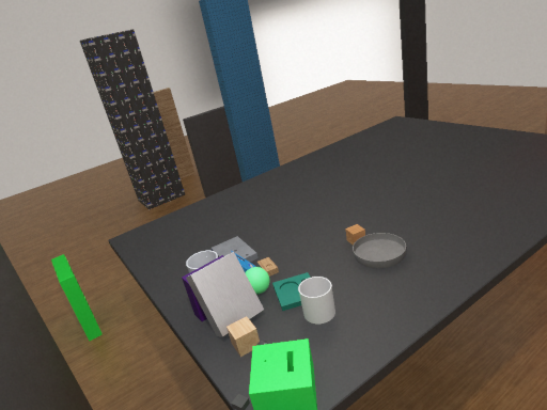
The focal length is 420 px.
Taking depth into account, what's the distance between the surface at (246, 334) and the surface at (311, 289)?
Approximately 186 mm.
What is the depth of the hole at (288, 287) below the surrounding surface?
Approximately 6 mm.
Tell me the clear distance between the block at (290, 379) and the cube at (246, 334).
Approximately 59 mm.
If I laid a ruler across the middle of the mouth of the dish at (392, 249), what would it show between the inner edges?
Approximately 132 mm.
